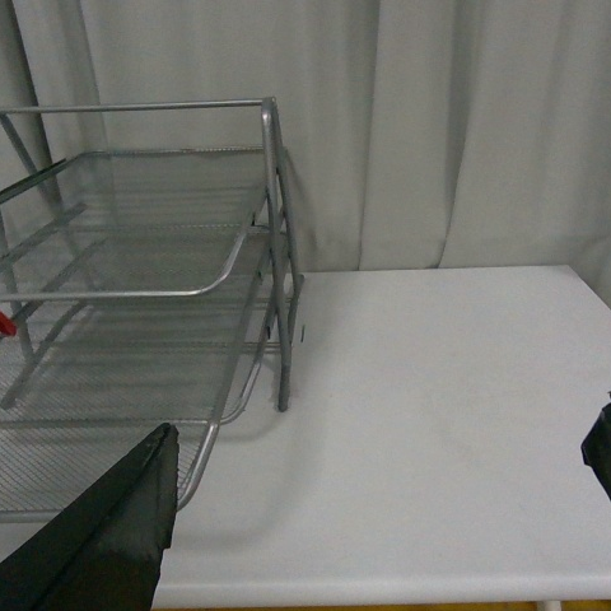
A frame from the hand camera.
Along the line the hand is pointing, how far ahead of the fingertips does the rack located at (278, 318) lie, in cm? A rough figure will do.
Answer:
about 38 cm
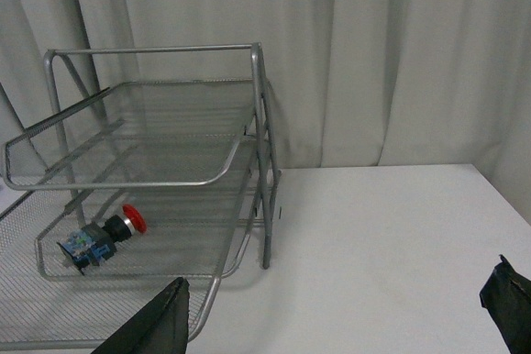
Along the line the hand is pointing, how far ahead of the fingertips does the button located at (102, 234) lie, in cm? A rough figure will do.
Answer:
about 23 cm
